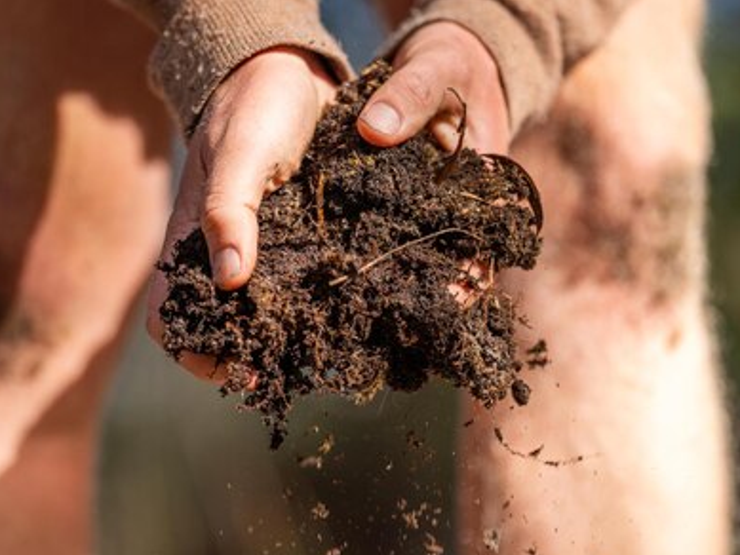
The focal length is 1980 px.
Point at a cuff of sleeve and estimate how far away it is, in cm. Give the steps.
Location: (233, 44)
Opposite edges: (149, 73), (318, 16)
Apparent size = √((318 - 149)² + (73 - 16)²) = 178 px
True size ≈ 8.0 cm
Depth = focal length · true size / apparent size = 1980 · 8.0 / 178 = 89.0 cm
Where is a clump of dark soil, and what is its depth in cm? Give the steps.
Location: (368, 272)
Opposite edges: (166, 348), (539, 204)
Apparent size = √((539 - 166)² + (348 - 204)²) = 400 px
True size ≈ 16.9 cm
Depth = focal length · true size / apparent size = 1980 · 16.9 / 400 = 83.7 cm
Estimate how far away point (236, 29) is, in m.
0.881
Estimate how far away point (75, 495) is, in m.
1.127
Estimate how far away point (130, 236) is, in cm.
114.3
